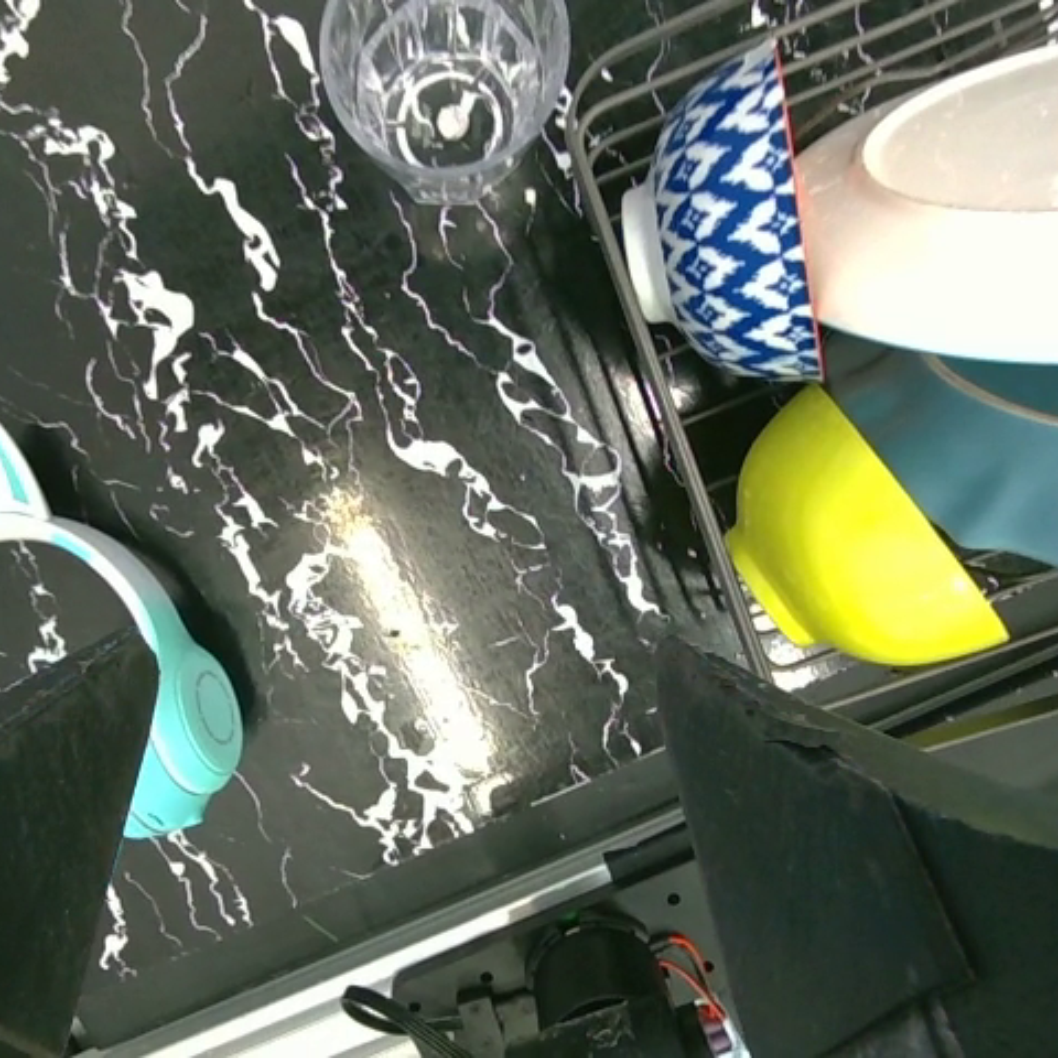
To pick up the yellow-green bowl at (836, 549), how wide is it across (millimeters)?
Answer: Approx. 92 mm
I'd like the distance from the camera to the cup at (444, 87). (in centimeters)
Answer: Approx. 37.2 cm
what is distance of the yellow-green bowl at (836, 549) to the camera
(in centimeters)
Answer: Approx. 27.8 cm
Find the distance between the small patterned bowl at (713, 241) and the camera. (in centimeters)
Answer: Approx. 26.4 cm
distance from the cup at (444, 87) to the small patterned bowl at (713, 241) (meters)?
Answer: Approx. 0.170 m
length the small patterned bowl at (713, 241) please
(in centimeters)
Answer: Approx. 9.2 cm
